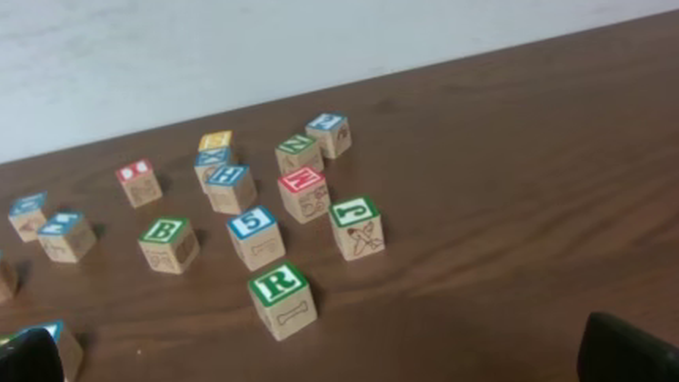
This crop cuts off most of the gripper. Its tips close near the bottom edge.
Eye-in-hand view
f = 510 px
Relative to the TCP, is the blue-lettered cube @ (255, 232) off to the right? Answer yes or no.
no
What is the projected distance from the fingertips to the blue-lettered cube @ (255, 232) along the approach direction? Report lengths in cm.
approx. 24.1 centimeters
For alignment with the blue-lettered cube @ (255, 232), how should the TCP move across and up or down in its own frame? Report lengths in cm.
3.8 centimeters to the left, then 10.9 centimeters down
